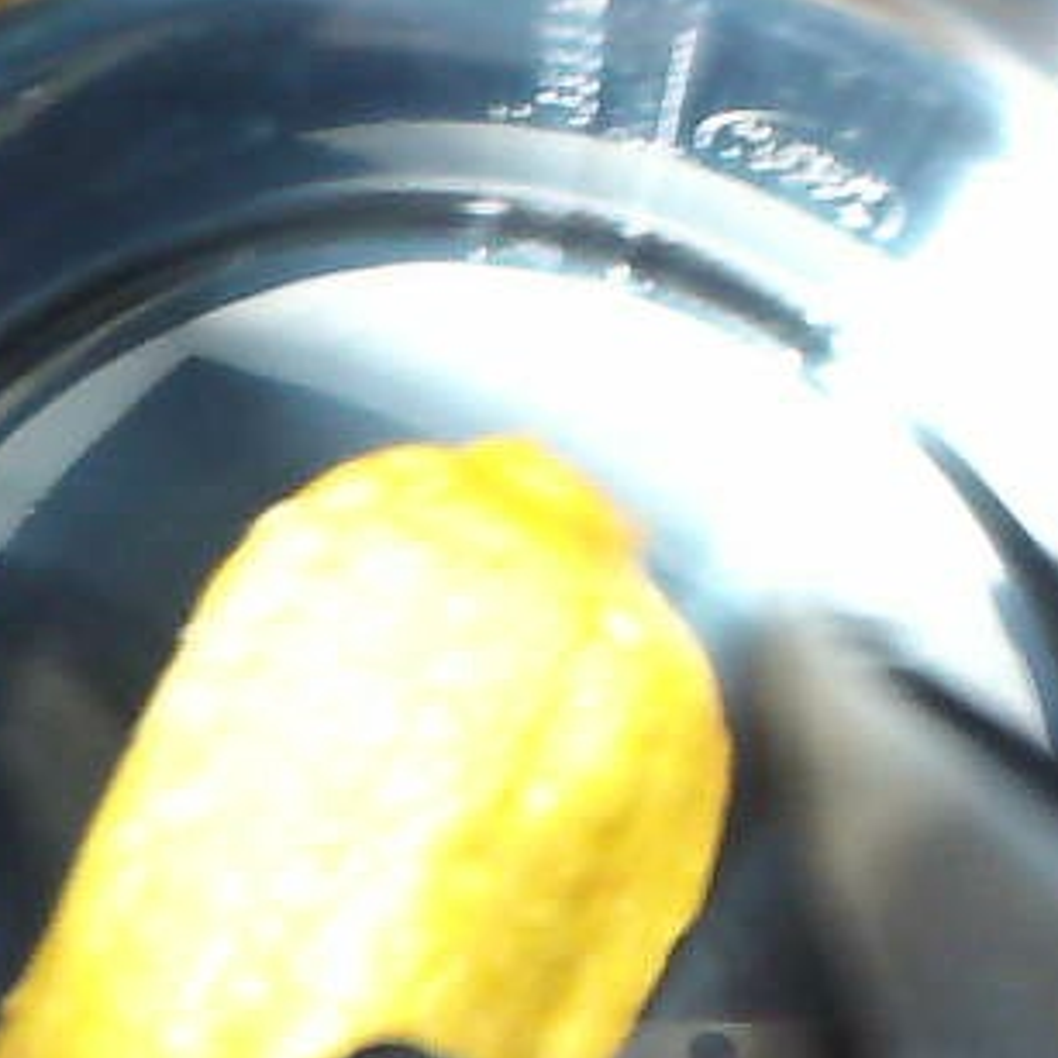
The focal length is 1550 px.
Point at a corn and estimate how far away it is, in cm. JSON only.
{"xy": [418, 797], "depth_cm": 9.5}
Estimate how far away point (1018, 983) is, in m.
0.09
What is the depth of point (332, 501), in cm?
10.3
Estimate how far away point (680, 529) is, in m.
0.14
